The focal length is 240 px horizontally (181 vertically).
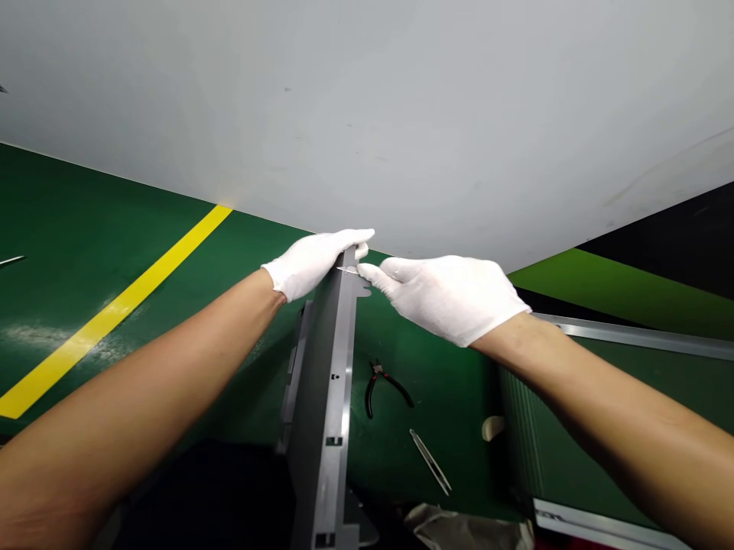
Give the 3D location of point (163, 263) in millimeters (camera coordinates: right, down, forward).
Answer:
(-502, -37, 545)

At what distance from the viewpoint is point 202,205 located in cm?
66.2

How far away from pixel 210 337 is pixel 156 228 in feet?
1.970

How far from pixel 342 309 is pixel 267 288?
3.11 inches

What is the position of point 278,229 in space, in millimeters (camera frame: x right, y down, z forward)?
(-275, -185, 720)

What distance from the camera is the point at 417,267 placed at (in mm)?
201

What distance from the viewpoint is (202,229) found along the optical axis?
626 mm

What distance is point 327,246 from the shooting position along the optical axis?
248 mm

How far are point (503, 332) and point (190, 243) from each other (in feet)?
2.343

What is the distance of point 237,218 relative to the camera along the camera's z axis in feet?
2.252

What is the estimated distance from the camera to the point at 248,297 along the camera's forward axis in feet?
0.715

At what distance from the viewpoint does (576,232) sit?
2.159 feet

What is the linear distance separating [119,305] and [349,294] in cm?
57.6

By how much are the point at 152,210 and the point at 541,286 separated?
141.9cm

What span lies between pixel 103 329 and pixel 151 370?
0.470 m

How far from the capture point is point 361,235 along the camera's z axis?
10.77 inches

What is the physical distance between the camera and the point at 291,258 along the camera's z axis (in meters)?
0.240

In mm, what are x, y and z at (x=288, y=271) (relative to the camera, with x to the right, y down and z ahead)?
(-78, -5, 233)
